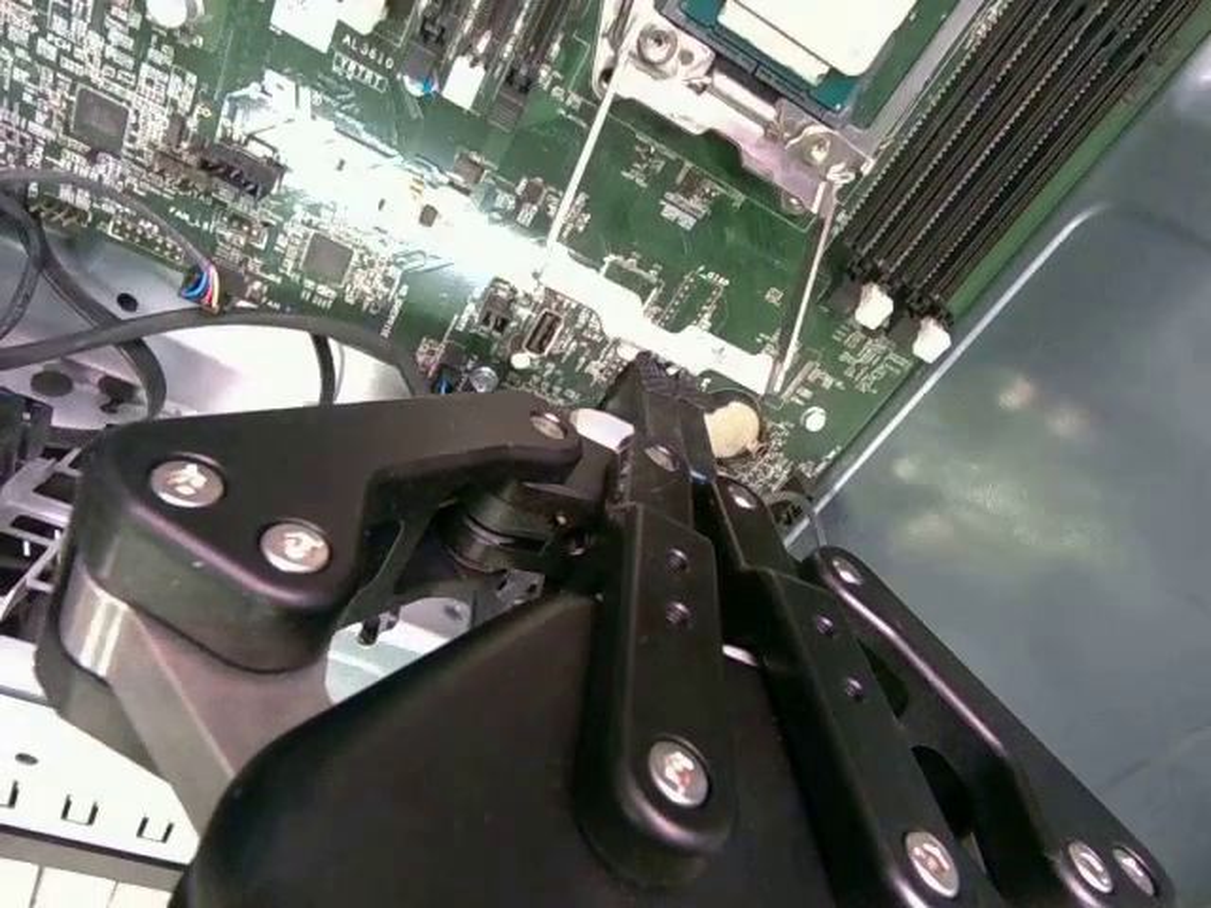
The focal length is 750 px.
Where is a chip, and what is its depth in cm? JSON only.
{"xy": [99, 118], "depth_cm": 17.6}
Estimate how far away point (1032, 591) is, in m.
0.162
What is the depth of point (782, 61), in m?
0.169
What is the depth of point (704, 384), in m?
0.224
